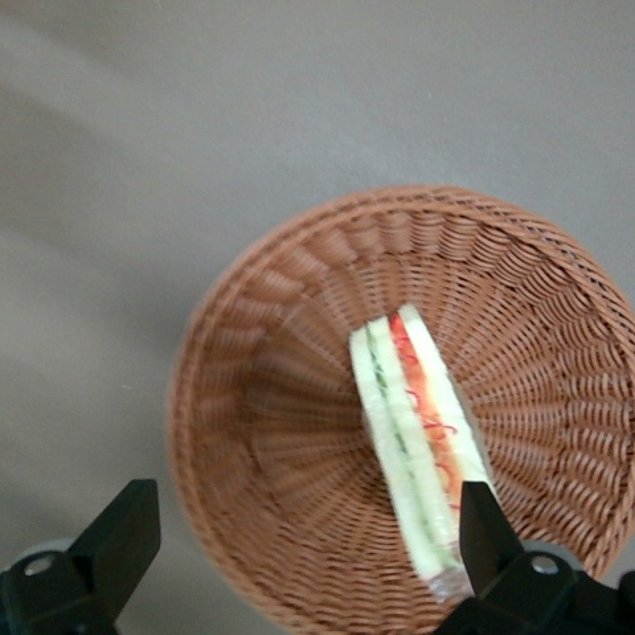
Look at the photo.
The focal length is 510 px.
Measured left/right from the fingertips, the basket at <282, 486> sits 3.4 centimetres left.
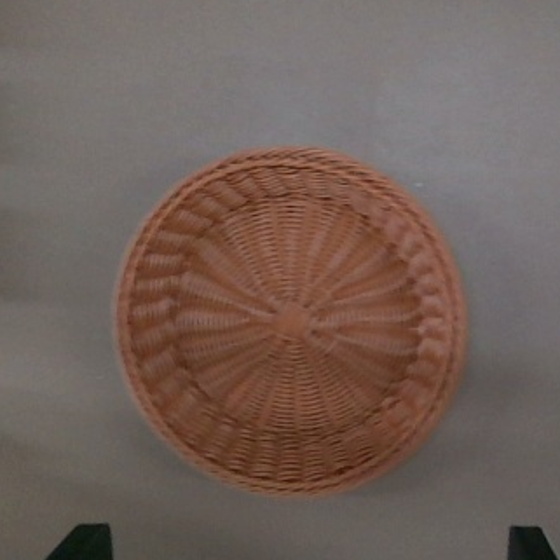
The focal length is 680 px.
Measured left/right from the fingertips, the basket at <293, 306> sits 4.9 centimetres left.
